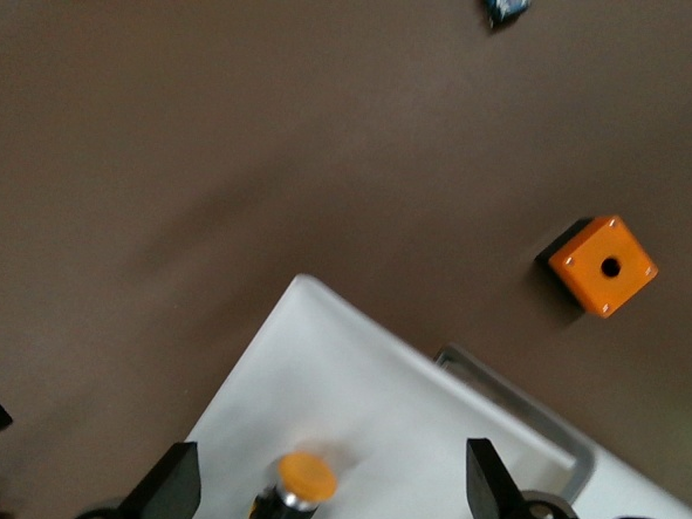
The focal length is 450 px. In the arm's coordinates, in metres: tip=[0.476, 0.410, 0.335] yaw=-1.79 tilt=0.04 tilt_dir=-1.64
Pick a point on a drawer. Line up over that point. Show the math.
Drawer: at (337, 375)
Where the gripper would land: (337, 358)
Offset right in the image ≈ -0.001 m
Offset up in the image ≈ -0.011 m
Image right, in the arm's axes = (cos(yaw), sin(yaw)) = (cos(-1.79), sin(-1.79)) = (-0.217, -0.976)
Image up, in the arm's axes = (-sin(yaw), cos(yaw)) = (0.976, -0.217)
Move = offset right × image right + offset up × image up = -0.001 × (-0.217, -0.976) + (-0.011) × (0.976, -0.217) = (-0.011, 0.003) m
Goal = tip + move = (0.476, 0.410) + (-0.011, 0.003) = (0.465, 0.413) m
Length of the move = √((-0.011)² + 0.003²) = 0.011 m
Already lined up (within 0.02 m)? 0.011 < 0.02, so yes
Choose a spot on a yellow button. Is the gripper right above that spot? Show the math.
Yellow button: at (300, 491)
Where the gripper would land: (337, 358)
Offset right in the image ≈ -0.026 m
Offset up in the image ≈ -0.087 m
Image right, in the arm's axes = (cos(yaw), sin(yaw)) = (cos(-1.79), sin(-1.79)) = (-0.217, -0.976)
Image up, in the arm's axes = (-sin(yaw), cos(yaw)) = (0.976, -0.217)
Move = offset right × image right + offset up × image up = -0.026 × (-0.217, -0.976) + (-0.087) × (0.976, -0.217) = (-0.079, 0.044) m
Goal = tip + move = (0.476, 0.410) + (-0.079, 0.044) = (0.397, 0.454) m
Length of the move = √((-0.079)² + 0.044²) = 0.090 m
Lined up (within 0.02 m)? 0.090 ≥ 0.02, so no
